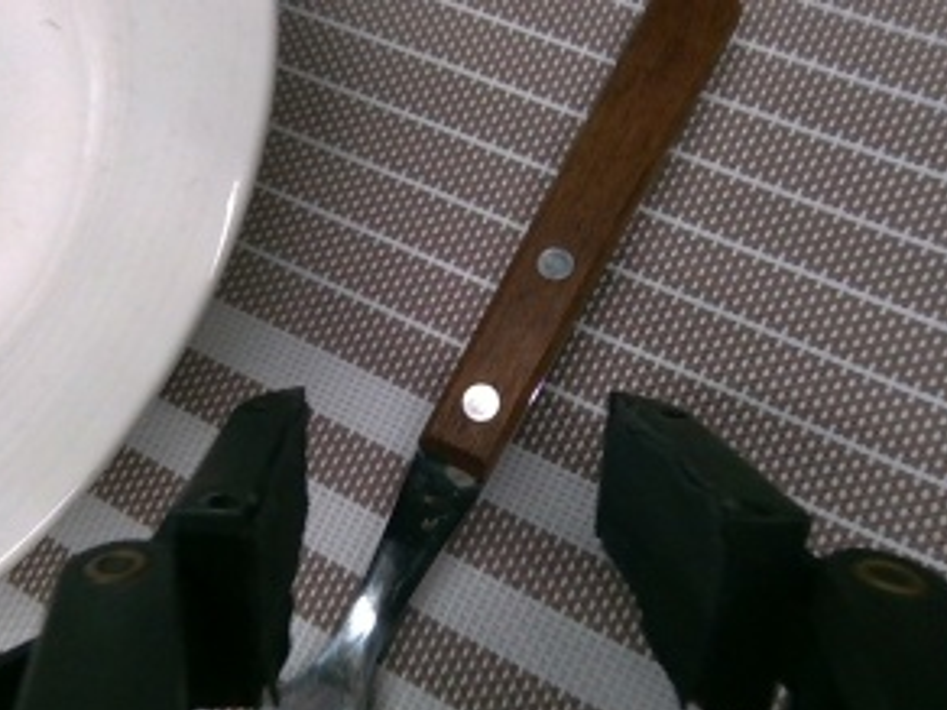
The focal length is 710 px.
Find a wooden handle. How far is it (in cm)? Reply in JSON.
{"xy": [679, 37], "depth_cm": 12.9}
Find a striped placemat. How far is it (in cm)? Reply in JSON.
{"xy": [831, 303], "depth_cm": 12.6}
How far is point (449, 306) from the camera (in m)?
0.136
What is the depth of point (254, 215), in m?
0.146
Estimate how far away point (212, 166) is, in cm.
11.0
